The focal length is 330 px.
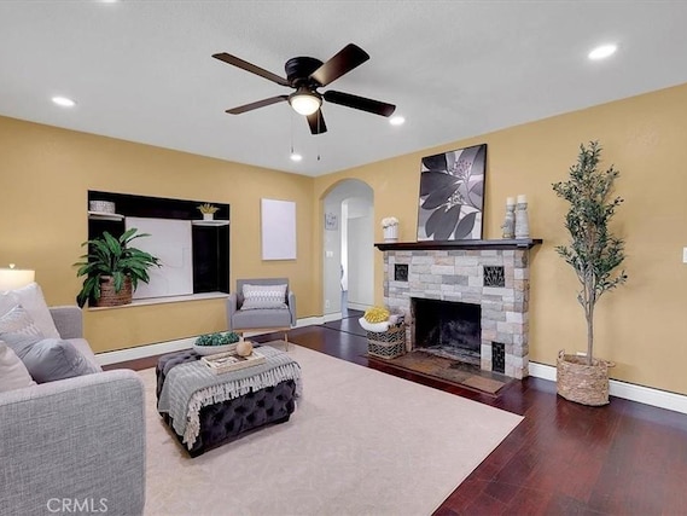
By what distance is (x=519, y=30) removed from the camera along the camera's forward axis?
2068 mm

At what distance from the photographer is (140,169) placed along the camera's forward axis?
13.9 ft

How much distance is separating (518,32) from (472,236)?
217cm

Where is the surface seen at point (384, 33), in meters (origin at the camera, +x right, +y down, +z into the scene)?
(0.26, -1.41, 2.09)

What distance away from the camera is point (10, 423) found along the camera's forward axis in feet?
3.88

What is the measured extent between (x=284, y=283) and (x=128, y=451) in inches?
145

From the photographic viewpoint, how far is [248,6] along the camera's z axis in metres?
1.87

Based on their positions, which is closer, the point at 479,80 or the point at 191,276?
the point at 479,80

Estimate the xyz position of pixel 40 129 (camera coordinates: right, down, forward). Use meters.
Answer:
(-3.23, -1.36, 3.58)

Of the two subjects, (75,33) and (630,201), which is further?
(630,201)

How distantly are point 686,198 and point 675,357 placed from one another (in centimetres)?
130

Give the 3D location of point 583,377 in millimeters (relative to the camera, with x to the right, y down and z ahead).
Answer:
(2055, 1022, 2842)

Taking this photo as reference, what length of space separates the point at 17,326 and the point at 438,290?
3.79 m

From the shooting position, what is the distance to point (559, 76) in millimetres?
2614

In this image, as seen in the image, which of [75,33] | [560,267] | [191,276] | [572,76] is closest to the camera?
[75,33]

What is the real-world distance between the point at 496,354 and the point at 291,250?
11.6 ft

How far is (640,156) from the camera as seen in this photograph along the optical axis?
9.53 feet

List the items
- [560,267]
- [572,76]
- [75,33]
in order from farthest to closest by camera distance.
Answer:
1. [560,267]
2. [572,76]
3. [75,33]

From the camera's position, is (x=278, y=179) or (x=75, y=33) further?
(x=278, y=179)

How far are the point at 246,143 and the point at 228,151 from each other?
511 millimetres

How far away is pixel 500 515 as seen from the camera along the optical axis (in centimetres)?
167

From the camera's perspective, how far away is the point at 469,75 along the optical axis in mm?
2596

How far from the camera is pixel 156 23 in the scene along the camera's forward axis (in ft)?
6.60
